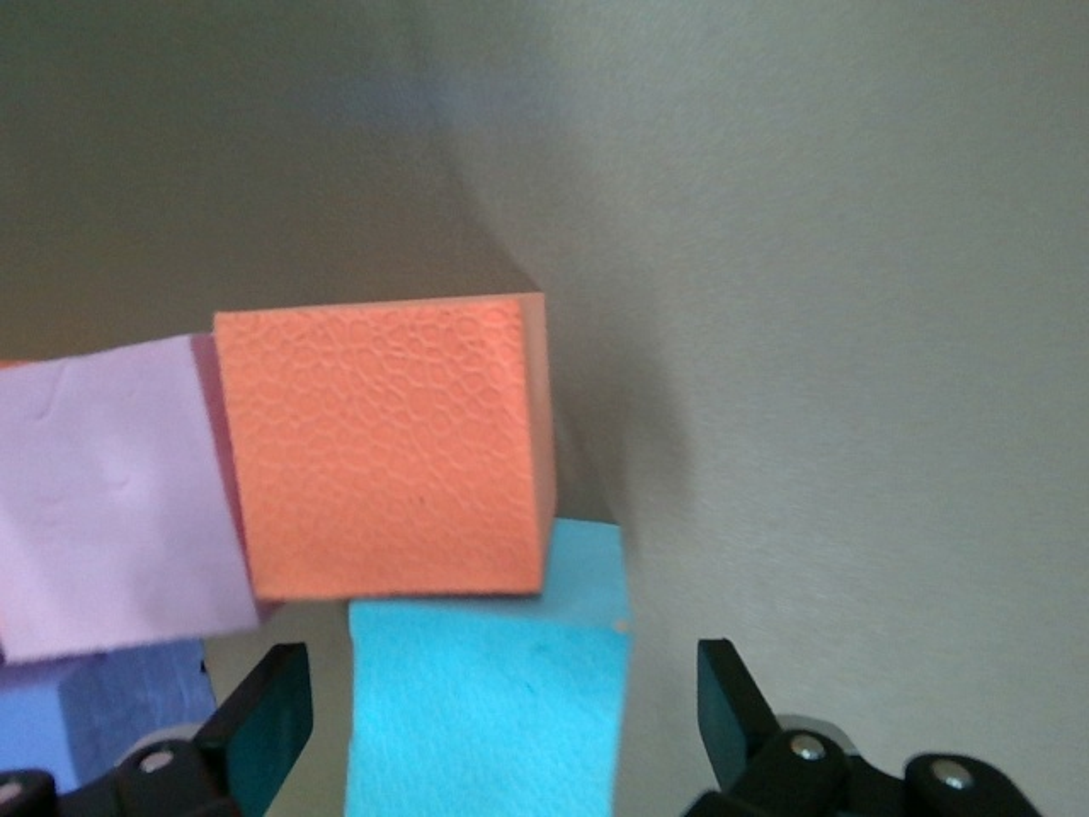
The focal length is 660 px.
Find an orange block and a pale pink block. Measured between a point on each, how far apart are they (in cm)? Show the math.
Orange block: at (383, 446), depth ≈ 12.9 cm
Pale pink block: at (102, 494), depth ≈ 13.7 cm
Difference across the image ≈ 6.2 cm
Depth difference = 13.7 - 12.9 = 0.8 cm
Total distance = sqrt(difference across the image^2 + depth difference^2) = sqrt(6.2^2 + 0.8^2) = 6.3 cm
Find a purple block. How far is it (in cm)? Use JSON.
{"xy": [102, 705], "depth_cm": 15.7}
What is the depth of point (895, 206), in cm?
17.6
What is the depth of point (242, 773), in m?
0.116
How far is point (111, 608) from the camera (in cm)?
14.1
